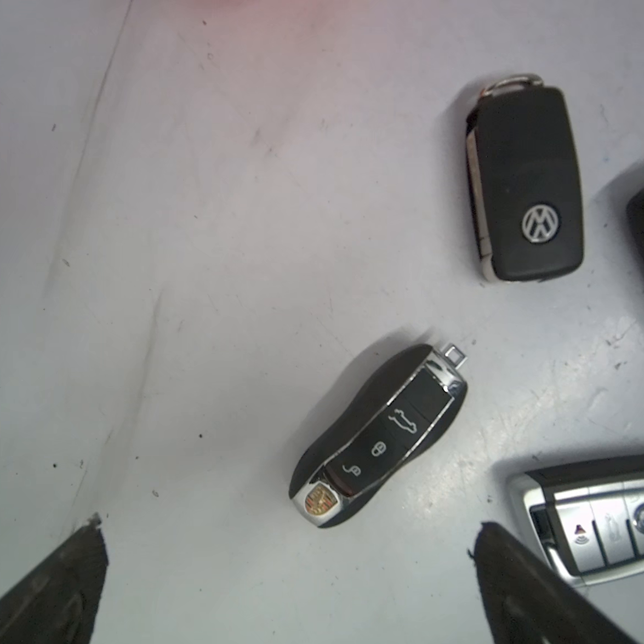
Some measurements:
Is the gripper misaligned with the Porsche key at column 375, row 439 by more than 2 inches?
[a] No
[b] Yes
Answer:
[a] No
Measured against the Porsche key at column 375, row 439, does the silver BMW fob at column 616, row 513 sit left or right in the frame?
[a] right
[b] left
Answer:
[a] right
